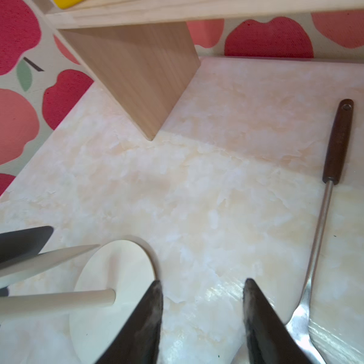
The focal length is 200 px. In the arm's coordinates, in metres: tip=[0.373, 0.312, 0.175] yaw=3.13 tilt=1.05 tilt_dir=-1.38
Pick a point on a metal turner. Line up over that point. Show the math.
Metal turner: pixel (337, 142)
Where the gripper would land: (247, 303)
Offset right in the picture ≈ 0.130 m
Offset up in the picture ≈ 0.160 m
Picture right, in the arm's axes = (cos(yaw), sin(yaw)) = (cos(3.13), sin(3.13)) = (-1.000, 0.012)
Picture up, in the arm's axes = (-sin(yaw), cos(yaw)) = (-0.012, -1.000)
Move = offset right × picture right + offset up × picture up = 0.130 × (-1.000, 0.012) + 0.160 × (-0.012, -1.000) = (-0.132, -0.158) m
Target = tip + move = (0.373, 0.312) + (-0.132, -0.158) = (0.241, 0.154) m
Length of the move = √((-0.132)² + (-0.158)²) = 0.206 m
Lined up already (within 0.02 m)? 0.206 ≥ 0.02, so no
